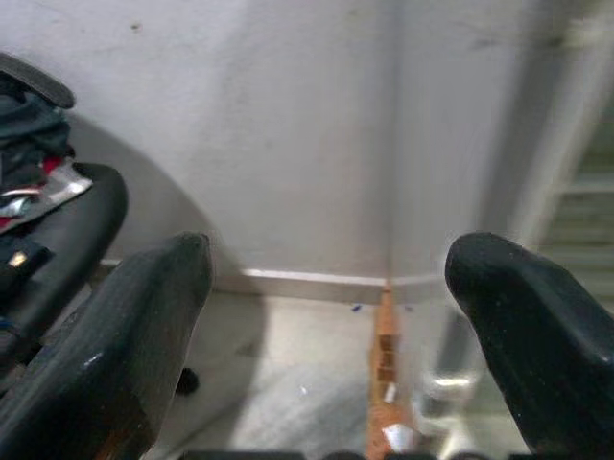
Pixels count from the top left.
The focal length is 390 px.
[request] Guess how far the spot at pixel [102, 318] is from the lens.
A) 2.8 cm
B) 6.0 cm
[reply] B
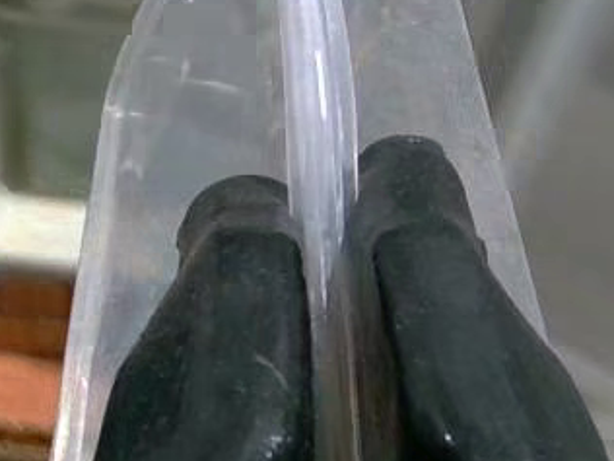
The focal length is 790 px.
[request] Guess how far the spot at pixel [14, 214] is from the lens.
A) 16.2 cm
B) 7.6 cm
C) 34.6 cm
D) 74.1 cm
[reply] D
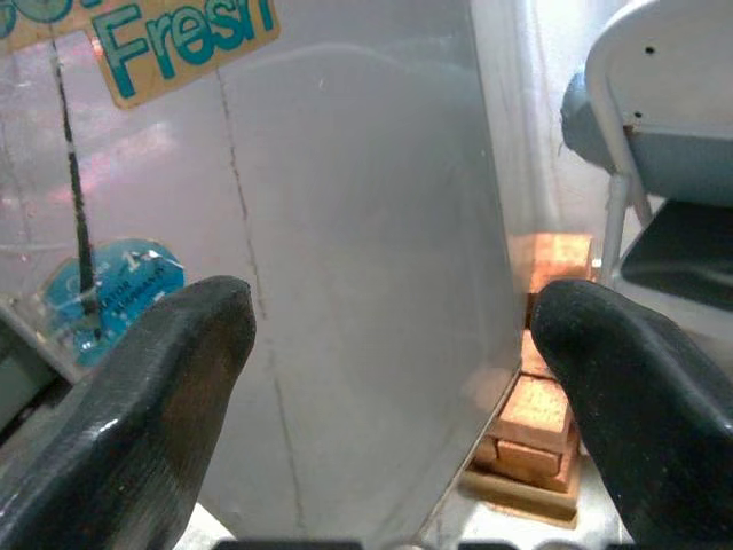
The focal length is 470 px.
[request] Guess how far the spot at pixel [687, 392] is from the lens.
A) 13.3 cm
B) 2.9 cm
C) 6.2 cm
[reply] C
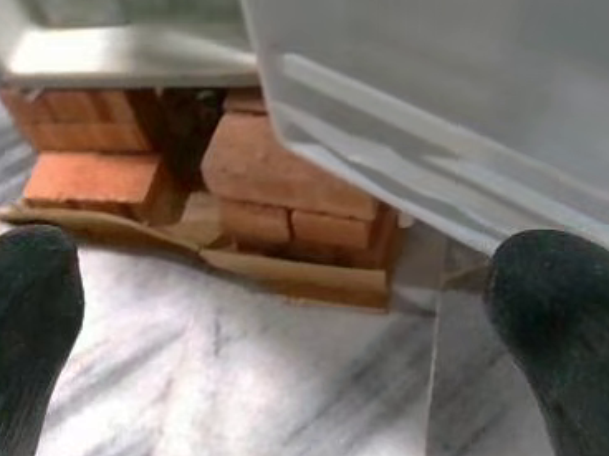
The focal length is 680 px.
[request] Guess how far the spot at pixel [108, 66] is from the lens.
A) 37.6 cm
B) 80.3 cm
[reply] B
